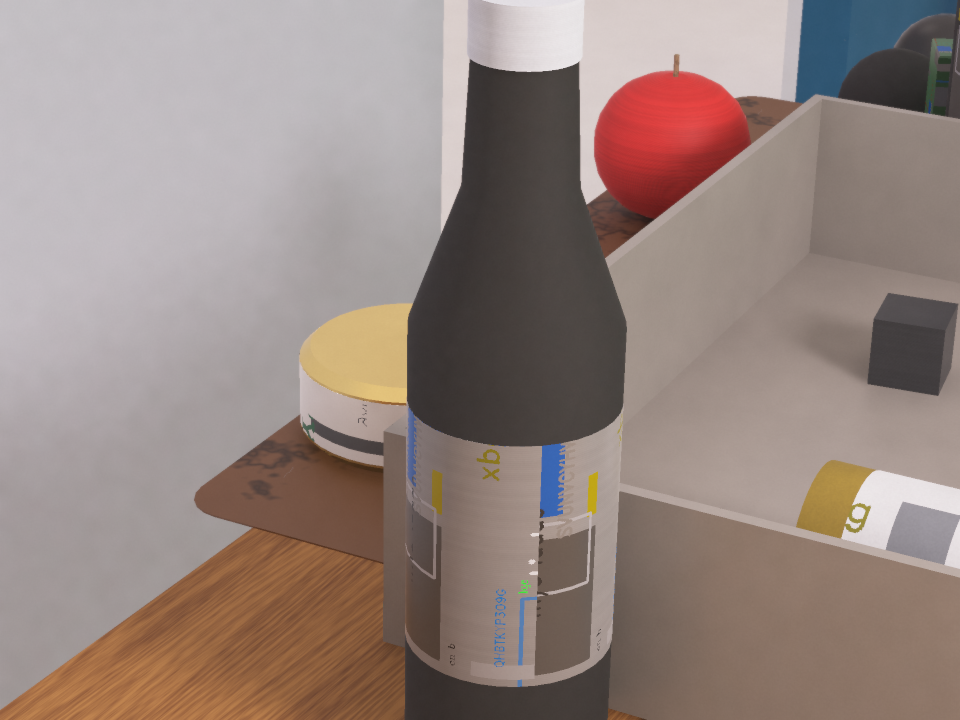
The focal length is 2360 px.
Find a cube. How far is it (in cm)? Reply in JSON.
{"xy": [912, 344], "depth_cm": 91.6}
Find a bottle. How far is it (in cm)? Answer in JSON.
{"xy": [514, 401], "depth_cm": 62.1}
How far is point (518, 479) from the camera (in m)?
0.631
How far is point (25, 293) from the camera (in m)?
1.169
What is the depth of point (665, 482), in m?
0.850
